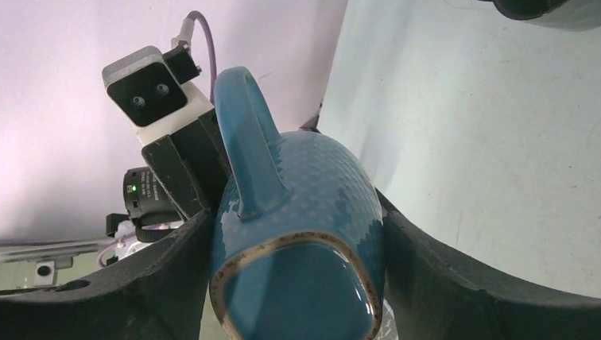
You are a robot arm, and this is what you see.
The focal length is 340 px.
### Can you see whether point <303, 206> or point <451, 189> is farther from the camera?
point <451, 189>

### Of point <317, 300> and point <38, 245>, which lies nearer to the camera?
point <317, 300>

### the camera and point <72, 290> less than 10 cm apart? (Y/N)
Y

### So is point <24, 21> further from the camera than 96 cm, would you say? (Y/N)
N

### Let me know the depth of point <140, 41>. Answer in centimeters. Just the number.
63.5

